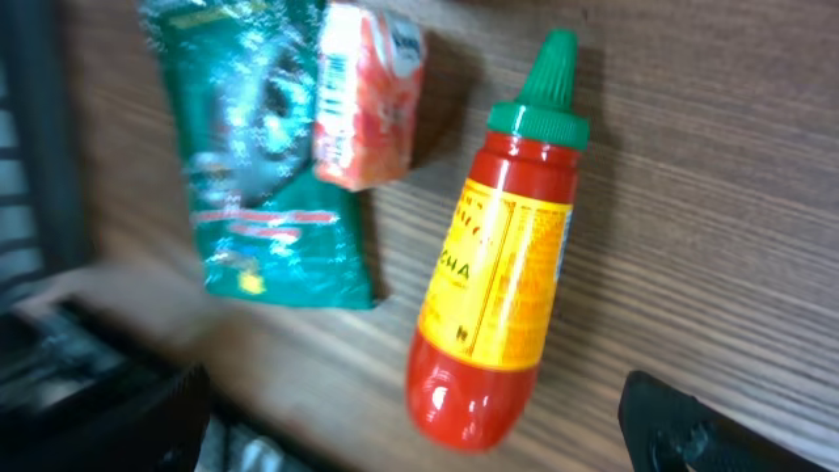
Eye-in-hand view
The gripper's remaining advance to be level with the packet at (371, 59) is 0.106 m.
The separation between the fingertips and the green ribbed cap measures 0.110 m.
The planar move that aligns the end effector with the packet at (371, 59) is 0.018 m left and 0.065 m up.
